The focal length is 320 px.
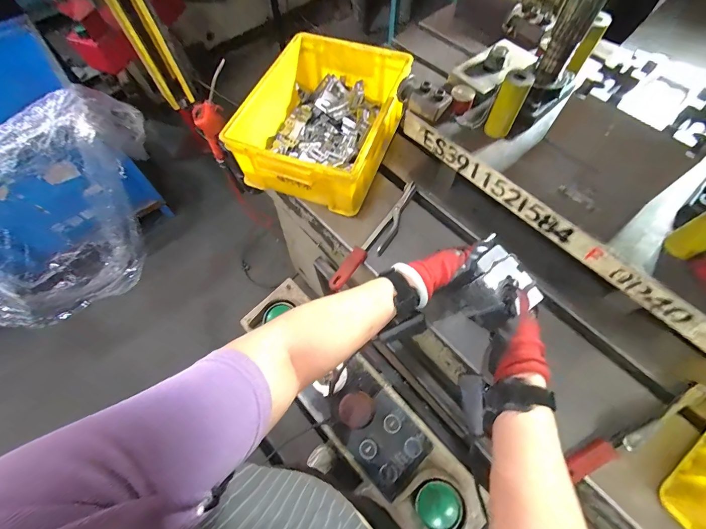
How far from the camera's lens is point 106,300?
1.743m

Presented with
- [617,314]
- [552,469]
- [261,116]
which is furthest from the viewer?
[261,116]

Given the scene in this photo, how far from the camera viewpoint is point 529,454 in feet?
1.013

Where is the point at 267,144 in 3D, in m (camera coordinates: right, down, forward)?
(-0.184, -0.259, 0.696)

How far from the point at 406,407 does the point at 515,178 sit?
0.438 meters

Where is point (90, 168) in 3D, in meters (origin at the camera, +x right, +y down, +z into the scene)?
(-1.121, -0.412, 1.384)

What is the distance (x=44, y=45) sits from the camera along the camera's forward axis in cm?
177.1

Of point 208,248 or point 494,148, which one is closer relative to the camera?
point 494,148

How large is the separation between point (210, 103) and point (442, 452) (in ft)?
2.737

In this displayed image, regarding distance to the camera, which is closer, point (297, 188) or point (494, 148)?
point (494, 148)

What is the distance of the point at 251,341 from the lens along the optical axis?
32.9cm

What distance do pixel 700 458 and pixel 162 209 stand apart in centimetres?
213.0

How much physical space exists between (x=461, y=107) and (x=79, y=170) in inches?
62.79

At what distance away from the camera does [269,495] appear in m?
0.251

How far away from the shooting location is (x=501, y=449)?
1.095ft

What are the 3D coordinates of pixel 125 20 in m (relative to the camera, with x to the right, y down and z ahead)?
(-0.383, -0.412, 0.546)

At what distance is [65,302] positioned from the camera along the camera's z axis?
5.420ft

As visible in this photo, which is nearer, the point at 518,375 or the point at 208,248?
the point at 518,375

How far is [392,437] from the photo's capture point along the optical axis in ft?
1.893

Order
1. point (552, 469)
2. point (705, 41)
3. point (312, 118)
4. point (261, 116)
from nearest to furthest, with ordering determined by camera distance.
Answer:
point (552, 469)
point (261, 116)
point (312, 118)
point (705, 41)

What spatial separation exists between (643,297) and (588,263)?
0.080 metres

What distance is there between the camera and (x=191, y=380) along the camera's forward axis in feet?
0.868

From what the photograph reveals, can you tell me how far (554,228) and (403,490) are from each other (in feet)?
1.614
